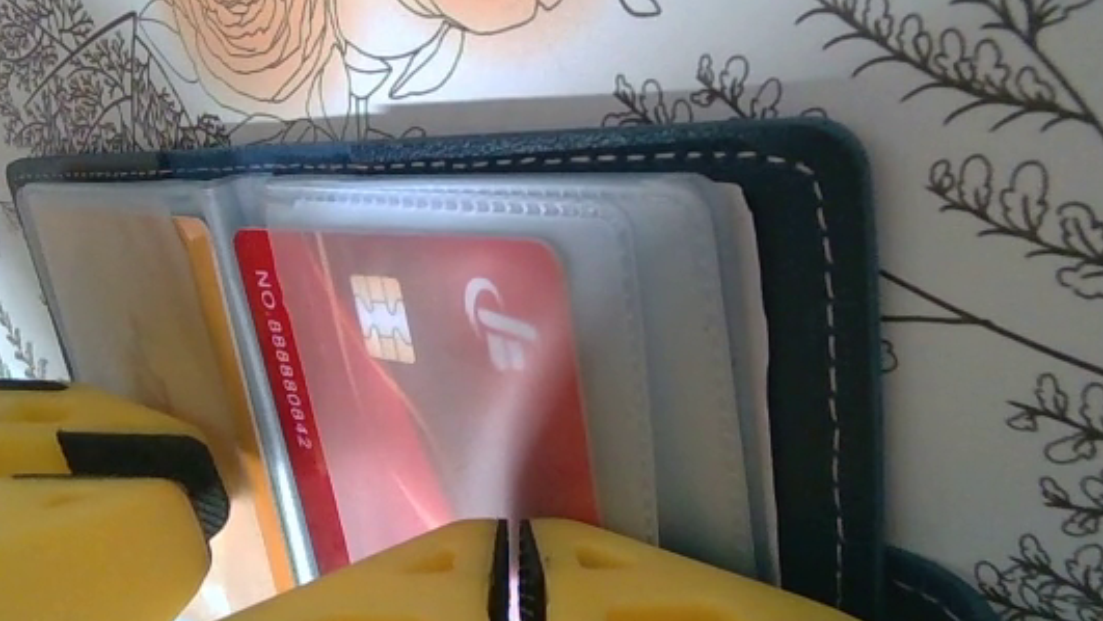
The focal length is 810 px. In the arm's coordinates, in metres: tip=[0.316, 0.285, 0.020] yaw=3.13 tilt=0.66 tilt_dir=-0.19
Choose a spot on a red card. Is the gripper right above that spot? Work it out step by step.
Red card: at (443, 393)
Where the gripper would land: (568, 509)
Gap right in the picture: about -0.012 m
Gap up in the picture: about 0.017 m
Picture right, in the arm's axes = (cos(yaw), sin(yaw)) = (cos(3.13), sin(3.13)) = (-1.000, 0.012)
Picture up, in the arm's axes = (-sin(yaw), cos(yaw)) = (-0.012, -1.000)
Move = gap right * picture right + gap up * picture up = -0.012 * (-1.000, 0.012) + 0.017 * (-0.012, -1.000) = (0.012, -0.017) m
Target = tip + move = (0.316, 0.285) + (0.012, -0.017) = (0.328, 0.268) m
Length of the move = sqrt(0.012^2 + (-0.017)^2) = 0.021 m
Lined up (within 0.02 m)? 0.021 >= 0.02, so no
